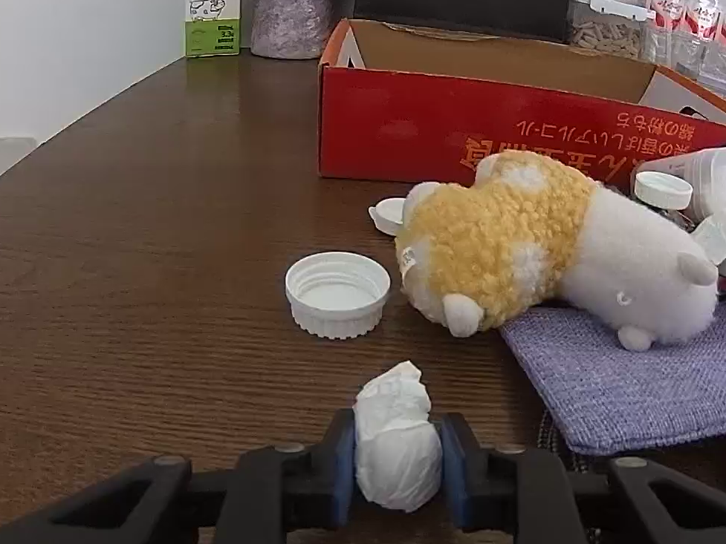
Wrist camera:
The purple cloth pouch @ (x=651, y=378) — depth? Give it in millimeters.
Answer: 177 millimeters
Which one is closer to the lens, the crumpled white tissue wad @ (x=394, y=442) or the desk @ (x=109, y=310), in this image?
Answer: the crumpled white tissue wad
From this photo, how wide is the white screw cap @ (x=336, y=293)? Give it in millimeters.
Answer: 40 millimeters
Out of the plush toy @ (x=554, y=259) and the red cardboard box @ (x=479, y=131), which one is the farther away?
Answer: the red cardboard box
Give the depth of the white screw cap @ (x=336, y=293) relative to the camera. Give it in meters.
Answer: 0.214 meters
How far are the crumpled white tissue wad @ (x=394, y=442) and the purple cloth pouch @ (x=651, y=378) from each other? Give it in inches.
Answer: 3.9 inches
